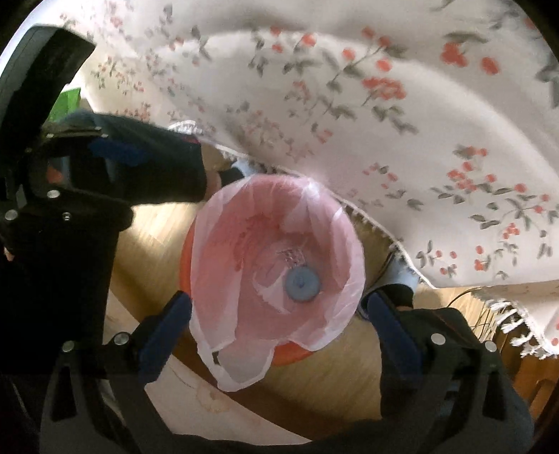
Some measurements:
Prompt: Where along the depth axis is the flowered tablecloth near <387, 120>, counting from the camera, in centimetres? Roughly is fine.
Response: 15 cm, roughly.

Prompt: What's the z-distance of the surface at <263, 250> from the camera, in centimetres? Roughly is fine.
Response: Around 48 cm.

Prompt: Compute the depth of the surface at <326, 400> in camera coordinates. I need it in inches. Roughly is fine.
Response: The surface at <326, 400> sits about 20 in away.

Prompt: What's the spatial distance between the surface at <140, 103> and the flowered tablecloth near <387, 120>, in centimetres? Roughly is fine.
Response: My estimate is 55 cm.

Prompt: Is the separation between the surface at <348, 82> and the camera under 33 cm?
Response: Yep

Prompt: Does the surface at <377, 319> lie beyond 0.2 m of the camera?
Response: Nope

